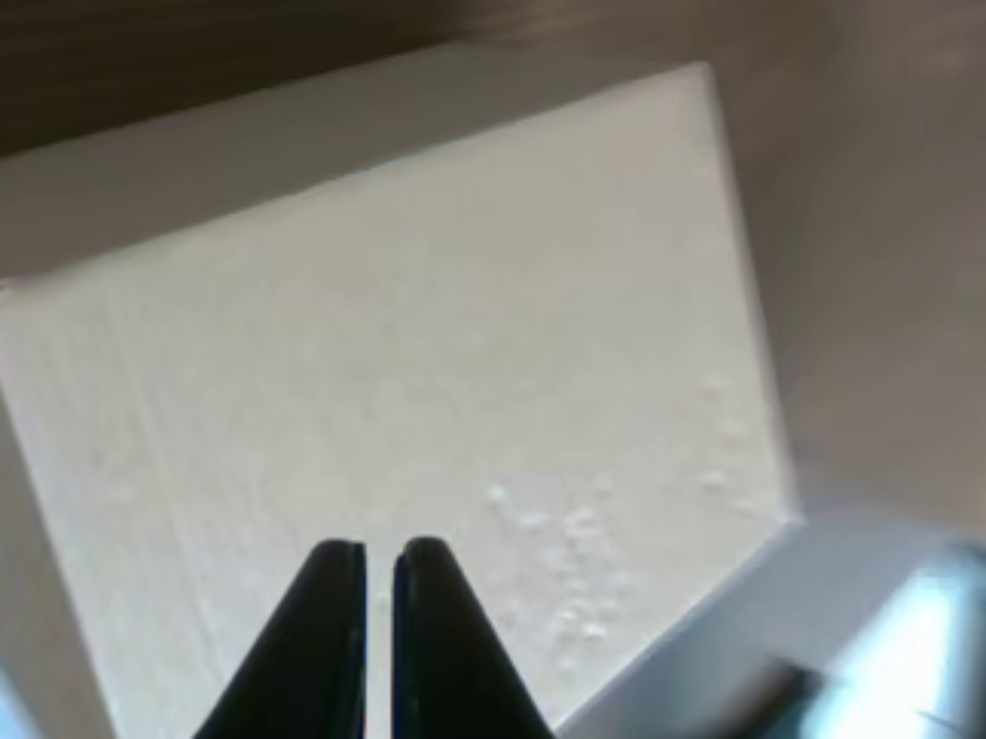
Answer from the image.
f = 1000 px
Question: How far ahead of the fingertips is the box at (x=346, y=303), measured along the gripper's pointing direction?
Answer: around 10.1 centimeters

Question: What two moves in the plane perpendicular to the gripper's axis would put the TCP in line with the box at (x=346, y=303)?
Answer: 0.6 centimeters left / 2.6 centimeters down

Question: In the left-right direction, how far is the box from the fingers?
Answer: 0.6 centimeters left

